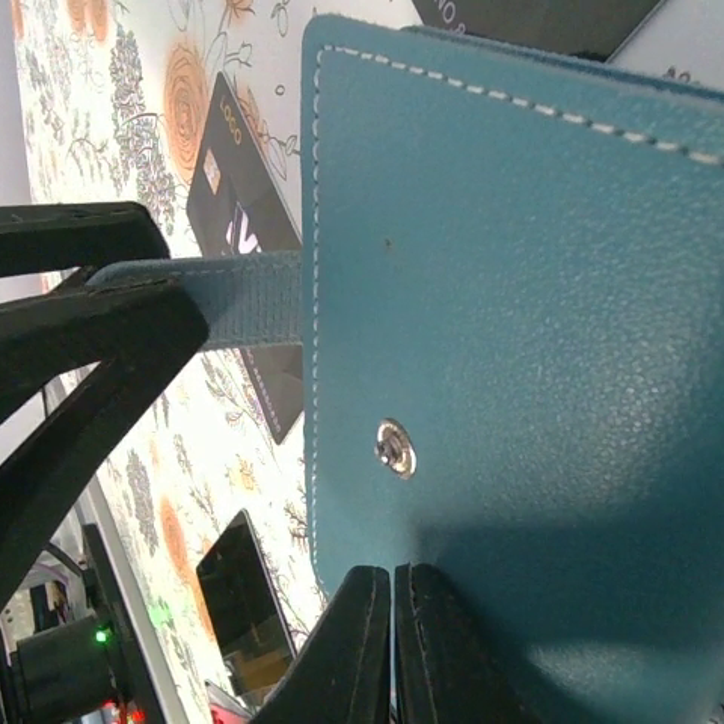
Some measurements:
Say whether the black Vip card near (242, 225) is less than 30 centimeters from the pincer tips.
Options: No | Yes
Yes
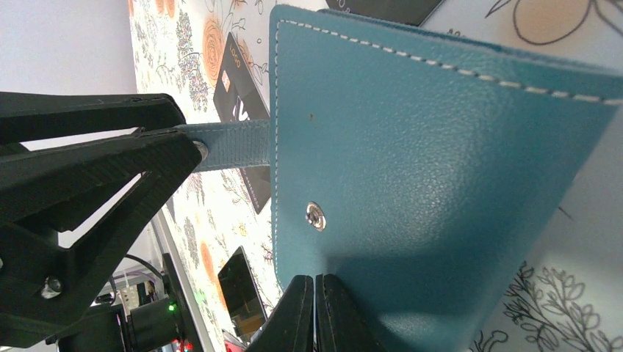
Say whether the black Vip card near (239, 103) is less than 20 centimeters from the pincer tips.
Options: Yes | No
Yes
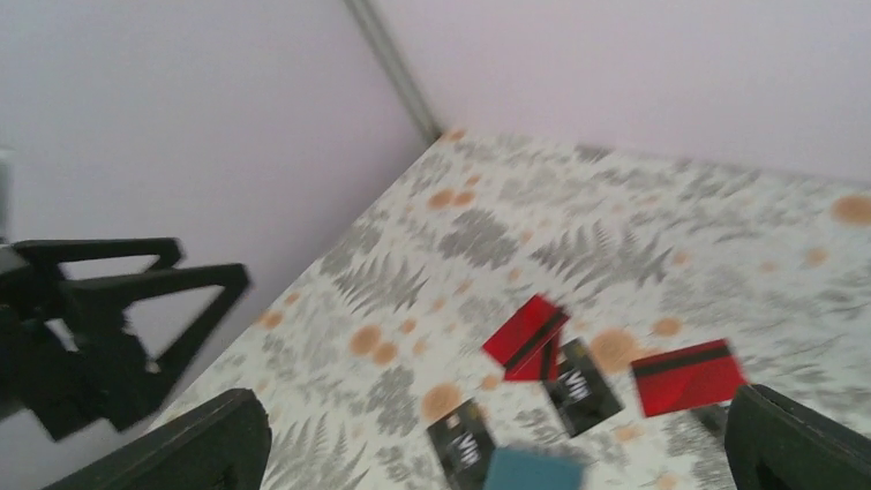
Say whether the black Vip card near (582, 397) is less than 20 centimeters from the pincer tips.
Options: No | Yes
No
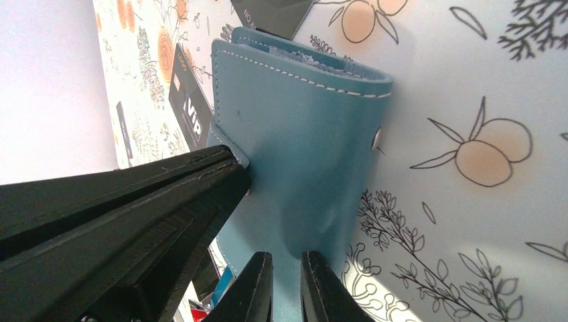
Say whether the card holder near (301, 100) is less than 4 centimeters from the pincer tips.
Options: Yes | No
No
